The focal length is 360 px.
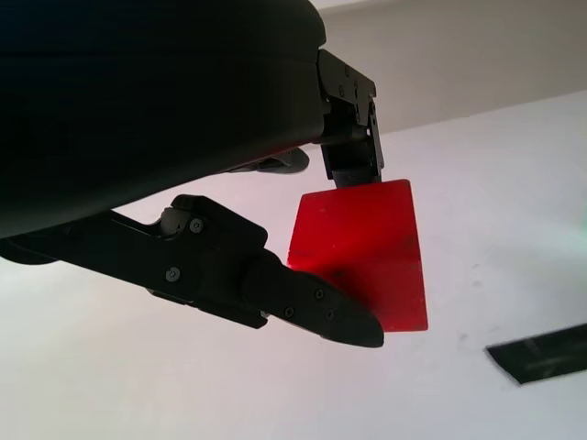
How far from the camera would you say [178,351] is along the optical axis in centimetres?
25.4

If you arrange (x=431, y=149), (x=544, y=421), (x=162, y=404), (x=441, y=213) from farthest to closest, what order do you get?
(x=431, y=149) → (x=441, y=213) → (x=162, y=404) → (x=544, y=421)

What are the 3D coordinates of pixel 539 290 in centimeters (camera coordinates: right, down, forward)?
(16.1, 4.8, 23.3)

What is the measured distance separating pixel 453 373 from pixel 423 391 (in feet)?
0.068

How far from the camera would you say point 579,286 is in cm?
23.1

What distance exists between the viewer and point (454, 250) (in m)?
0.275

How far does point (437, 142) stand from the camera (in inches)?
16.70

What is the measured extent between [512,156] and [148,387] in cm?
39.3

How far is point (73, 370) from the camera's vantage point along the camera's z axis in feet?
0.851

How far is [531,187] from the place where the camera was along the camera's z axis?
324 mm

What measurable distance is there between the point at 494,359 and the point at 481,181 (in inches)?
7.65

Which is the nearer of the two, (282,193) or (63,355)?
(63,355)

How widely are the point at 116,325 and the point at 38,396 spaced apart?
65 mm

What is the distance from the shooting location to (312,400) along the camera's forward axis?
7.96 inches

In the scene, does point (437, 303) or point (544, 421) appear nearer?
point (544, 421)

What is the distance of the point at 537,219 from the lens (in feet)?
0.950

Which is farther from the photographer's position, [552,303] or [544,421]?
[552,303]

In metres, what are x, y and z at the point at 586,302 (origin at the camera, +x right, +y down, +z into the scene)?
(0.181, 0.053, 0.220)

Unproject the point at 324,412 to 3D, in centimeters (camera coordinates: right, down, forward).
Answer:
(1.7, 10.7, 19.5)

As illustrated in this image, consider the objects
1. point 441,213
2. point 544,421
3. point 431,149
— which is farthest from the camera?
point 431,149

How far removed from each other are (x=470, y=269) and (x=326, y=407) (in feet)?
0.464

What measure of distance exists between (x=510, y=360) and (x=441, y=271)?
75 millimetres

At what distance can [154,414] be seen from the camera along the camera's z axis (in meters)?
0.217
